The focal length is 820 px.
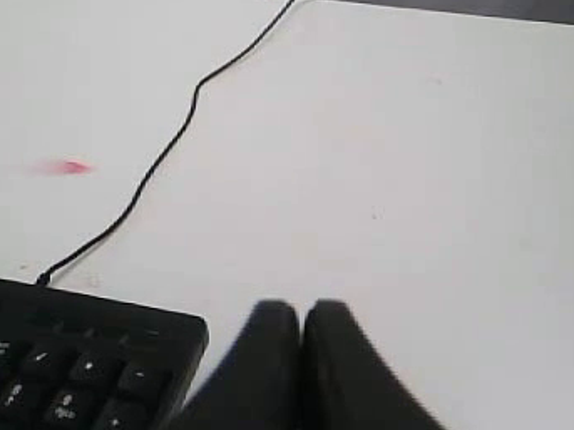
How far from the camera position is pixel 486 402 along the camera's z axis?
351mm

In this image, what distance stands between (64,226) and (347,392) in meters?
0.358

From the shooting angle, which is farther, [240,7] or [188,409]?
[240,7]

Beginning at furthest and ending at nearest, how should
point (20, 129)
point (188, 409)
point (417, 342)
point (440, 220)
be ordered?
point (20, 129), point (440, 220), point (417, 342), point (188, 409)

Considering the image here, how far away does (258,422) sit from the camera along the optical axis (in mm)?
82

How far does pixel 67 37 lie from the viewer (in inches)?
23.71

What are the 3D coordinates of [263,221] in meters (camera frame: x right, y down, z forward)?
(-0.012, 0.003, 0.438)

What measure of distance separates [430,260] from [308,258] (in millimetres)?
63

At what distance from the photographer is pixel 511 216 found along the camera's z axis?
17.91 inches

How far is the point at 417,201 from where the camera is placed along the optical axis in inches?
18.16

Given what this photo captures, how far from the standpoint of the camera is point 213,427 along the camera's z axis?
81 millimetres

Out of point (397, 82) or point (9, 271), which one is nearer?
point (9, 271)

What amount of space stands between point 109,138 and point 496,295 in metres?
0.242

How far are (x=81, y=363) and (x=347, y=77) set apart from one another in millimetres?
323

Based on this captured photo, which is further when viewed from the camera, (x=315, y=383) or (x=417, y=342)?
(x=417, y=342)

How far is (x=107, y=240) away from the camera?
420mm

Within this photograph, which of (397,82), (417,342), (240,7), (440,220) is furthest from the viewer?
(240,7)

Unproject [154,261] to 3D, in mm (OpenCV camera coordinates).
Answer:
(-65, 23, 407)

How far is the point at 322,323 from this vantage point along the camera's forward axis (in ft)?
0.355

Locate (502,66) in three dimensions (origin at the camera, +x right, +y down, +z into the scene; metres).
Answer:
(0.159, -0.110, 0.601)

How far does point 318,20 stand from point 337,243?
28.0 centimetres

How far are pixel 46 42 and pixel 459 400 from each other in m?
0.400

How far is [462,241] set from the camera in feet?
1.428
